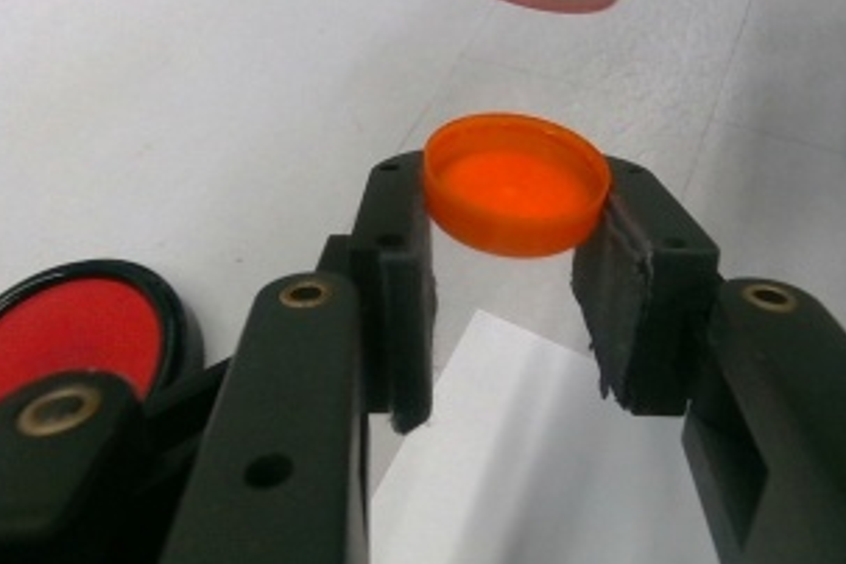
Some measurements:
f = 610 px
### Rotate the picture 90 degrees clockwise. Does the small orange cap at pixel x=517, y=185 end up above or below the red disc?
below

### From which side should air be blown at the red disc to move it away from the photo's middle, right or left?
right

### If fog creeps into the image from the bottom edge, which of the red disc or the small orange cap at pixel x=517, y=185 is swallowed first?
the red disc

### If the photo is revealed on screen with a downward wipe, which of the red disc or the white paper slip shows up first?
the red disc

